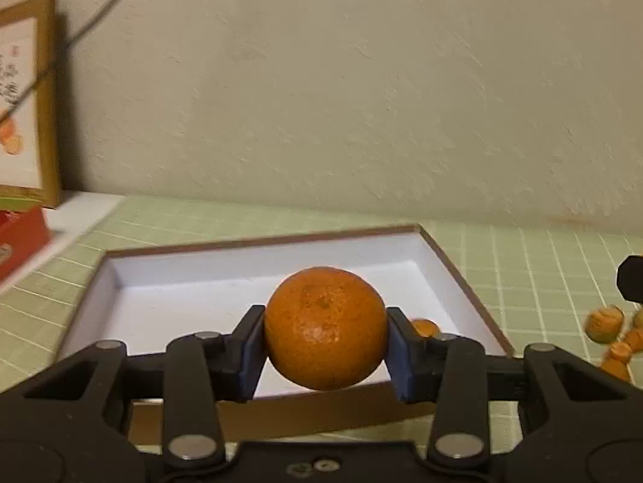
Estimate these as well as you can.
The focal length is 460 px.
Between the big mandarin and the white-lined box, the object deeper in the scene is the white-lined box.
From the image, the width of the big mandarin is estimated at 0.038 meters.
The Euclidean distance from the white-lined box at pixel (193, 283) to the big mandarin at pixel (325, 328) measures 0.354 meters.
